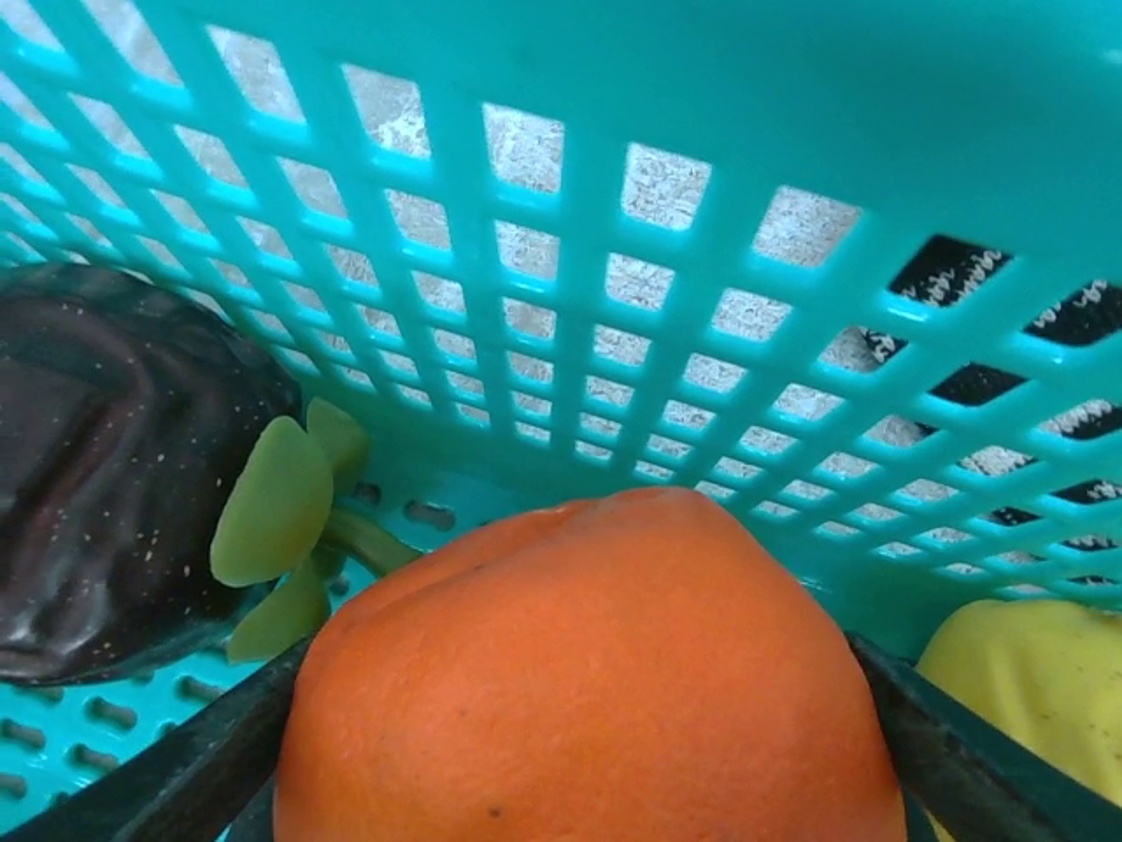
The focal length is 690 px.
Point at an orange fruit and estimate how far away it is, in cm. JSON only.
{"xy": [588, 649], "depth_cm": 6.6}
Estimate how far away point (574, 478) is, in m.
0.125
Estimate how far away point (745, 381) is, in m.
0.077
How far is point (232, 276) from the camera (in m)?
0.090
